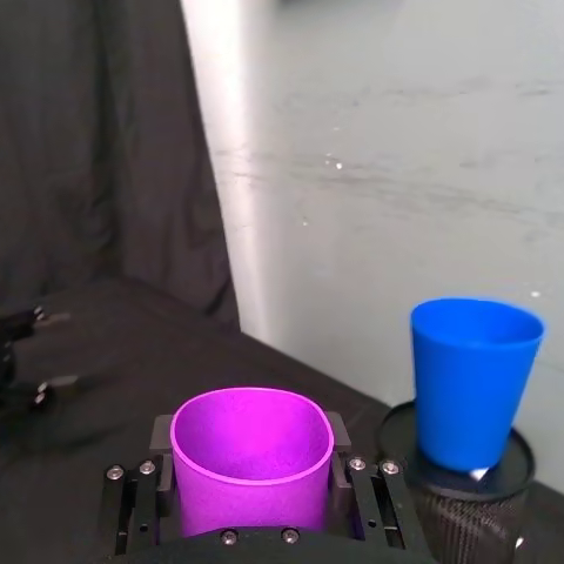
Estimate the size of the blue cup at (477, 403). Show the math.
True size ≈ 9.4 cm
Edges: (477, 299), (477, 468)
Size in the image = 468 − 299 = 169 px
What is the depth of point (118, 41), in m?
0.811
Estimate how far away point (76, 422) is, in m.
0.484
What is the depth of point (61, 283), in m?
0.876
